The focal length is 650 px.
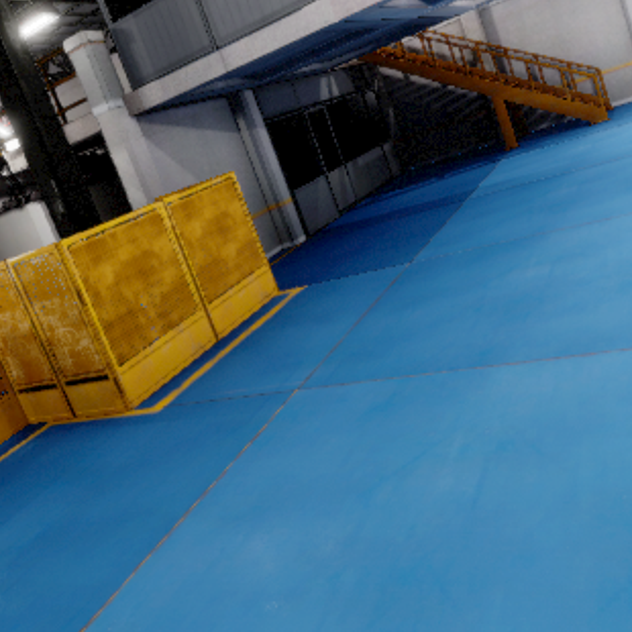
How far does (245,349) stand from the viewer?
29.1 feet

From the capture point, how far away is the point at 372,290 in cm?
944

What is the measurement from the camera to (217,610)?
13.4 feet

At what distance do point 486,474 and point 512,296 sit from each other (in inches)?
128

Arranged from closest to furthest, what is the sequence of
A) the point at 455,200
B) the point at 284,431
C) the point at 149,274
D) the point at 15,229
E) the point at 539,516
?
the point at 539,516
the point at 284,431
the point at 149,274
the point at 455,200
the point at 15,229

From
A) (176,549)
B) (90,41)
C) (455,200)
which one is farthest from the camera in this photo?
(455,200)

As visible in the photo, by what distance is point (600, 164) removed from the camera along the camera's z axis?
475 inches

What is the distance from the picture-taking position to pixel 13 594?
5063 mm

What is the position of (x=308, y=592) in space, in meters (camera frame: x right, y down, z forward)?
(-0.06, 1.56, 3.97)

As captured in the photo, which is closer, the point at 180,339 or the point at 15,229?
the point at 180,339

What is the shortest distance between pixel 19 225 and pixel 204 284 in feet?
39.7

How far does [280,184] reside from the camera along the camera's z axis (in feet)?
49.6

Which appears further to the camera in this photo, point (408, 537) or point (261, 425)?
point (261, 425)

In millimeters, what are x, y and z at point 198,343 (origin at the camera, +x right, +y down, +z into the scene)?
(-1715, 348, 9431)

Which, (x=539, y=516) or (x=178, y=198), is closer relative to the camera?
(x=539, y=516)

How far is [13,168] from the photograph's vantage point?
1326cm

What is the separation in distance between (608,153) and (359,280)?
6.14m

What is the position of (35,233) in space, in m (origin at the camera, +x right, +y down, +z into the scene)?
(-8.43, -2.54, 18.97)

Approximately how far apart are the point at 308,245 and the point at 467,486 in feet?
35.4

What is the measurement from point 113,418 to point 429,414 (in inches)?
171

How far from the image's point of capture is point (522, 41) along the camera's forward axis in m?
18.9

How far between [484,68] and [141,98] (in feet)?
39.7

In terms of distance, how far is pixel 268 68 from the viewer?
44.0 ft
